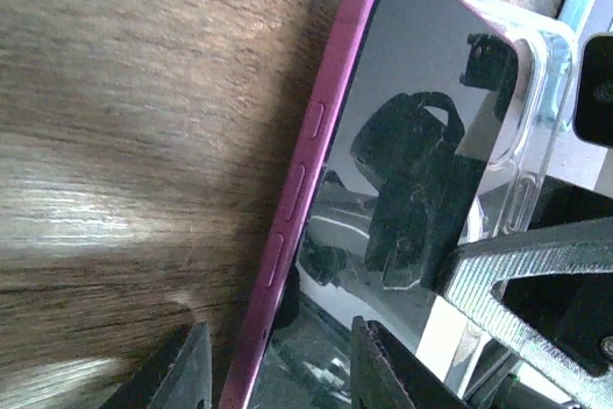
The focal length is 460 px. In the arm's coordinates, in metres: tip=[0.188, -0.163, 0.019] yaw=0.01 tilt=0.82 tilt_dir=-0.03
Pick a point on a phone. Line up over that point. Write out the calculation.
Phone: at (611, 103)
Spot straight below the gripper: (270, 341)
Error right in the picture ≈ 0.160 m
Error up in the picture ≈ 0.021 m
Picture right, in the arm's axes = (cos(yaw), sin(yaw)) = (cos(0.01), sin(0.01)) = (1.000, 0.010)
Picture up, in the arm's axes = (-sin(yaw), cos(yaw)) = (-0.010, 1.000)
Move = error right * picture right + error up * picture up = 0.160 * (1.000, 0.010) + 0.021 * (-0.010, 1.000) = (0.160, 0.023) m
Goal = tip + move = (0.188, -0.163) + (0.160, 0.023) = (0.348, -0.140) m
Length of the move = sqrt(0.160^2 + 0.023^2) = 0.162 m
Lined up before the move (within 0.02 m)? 0.162 >= 0.02, so no
